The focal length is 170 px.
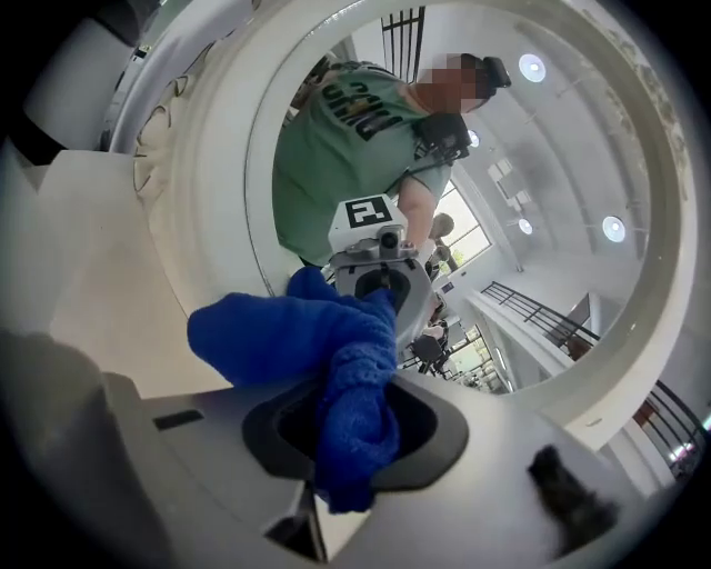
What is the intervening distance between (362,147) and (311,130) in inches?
6.08

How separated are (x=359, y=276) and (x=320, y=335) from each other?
0.298 feet

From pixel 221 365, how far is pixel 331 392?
8.5 cm

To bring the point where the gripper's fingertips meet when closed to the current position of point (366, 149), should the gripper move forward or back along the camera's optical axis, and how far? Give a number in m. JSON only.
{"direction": "forward", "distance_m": 0.301}

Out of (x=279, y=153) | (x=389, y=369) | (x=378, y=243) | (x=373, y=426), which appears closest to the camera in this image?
(x=373, y=426)

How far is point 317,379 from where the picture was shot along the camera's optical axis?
8.4cm

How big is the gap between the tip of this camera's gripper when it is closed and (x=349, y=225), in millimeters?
148

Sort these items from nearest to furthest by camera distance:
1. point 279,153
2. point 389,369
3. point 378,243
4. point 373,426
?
1. point 373,426
2. point 389,369
3. point 378,243
4. point 279,153

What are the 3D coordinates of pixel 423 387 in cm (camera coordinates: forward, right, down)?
(7.1, 3.2, 5.1)

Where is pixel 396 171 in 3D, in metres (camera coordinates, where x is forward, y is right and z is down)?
(0.456, 0.115, -0.342)

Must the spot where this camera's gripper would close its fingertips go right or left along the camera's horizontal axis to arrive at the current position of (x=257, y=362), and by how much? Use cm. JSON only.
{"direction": "left", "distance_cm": 6.0}

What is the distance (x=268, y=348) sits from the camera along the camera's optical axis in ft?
0.315

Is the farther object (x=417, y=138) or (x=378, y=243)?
(x=417, y=138)

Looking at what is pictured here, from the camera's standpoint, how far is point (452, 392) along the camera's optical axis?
0.065 metres

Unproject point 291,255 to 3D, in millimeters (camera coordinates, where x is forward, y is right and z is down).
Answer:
(517, -215, -90)

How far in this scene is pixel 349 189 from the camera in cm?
46.1

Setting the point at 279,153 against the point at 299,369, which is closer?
the point at 299,369

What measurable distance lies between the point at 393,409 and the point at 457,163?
6.122 meters

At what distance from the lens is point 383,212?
0.197m

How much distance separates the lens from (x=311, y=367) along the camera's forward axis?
3.71 inches

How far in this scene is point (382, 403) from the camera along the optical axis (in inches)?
2.88

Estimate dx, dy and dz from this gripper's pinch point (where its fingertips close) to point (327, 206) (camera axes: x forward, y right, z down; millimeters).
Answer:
(366, -86, -283)

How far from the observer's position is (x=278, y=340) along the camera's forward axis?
0.316 ft

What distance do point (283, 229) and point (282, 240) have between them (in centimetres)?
3.7

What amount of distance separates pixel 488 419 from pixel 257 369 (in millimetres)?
126

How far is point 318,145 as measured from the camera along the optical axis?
388 millimetres
